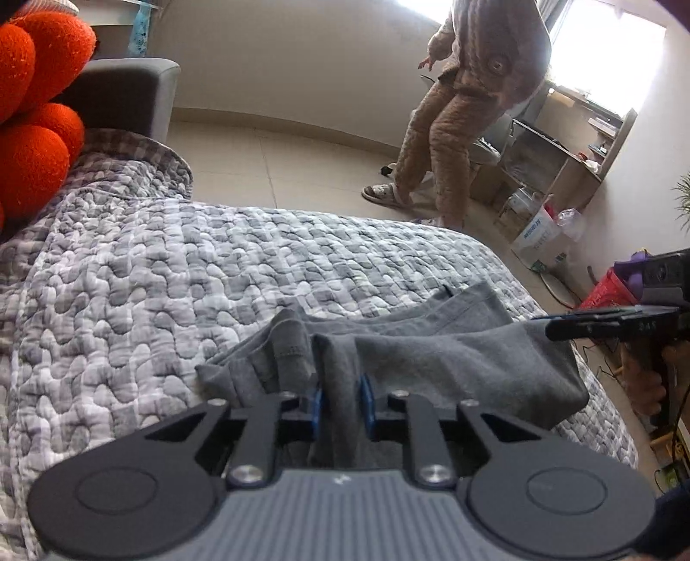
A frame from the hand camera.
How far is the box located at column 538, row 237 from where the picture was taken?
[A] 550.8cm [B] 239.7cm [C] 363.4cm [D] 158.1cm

D

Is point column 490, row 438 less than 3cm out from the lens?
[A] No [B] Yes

A

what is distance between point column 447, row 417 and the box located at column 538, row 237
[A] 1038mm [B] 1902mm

B

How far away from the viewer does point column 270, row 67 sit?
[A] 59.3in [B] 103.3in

A

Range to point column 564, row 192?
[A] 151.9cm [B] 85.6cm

A

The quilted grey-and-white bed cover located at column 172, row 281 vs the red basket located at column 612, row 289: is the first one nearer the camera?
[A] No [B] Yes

B

